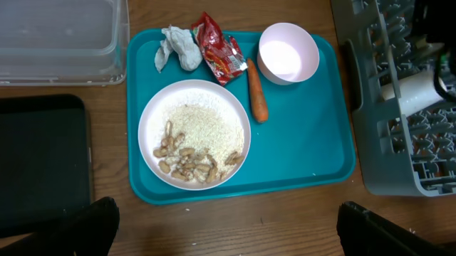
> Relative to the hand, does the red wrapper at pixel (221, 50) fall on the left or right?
Left
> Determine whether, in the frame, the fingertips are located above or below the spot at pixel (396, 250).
Above
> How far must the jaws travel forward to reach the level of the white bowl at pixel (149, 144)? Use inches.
10.1 in
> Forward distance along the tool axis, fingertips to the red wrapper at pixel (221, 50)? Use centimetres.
37.7 cm
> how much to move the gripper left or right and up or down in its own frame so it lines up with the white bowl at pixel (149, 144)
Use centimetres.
12.8 cm left, 11.7 cm down
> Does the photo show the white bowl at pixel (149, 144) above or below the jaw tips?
Above
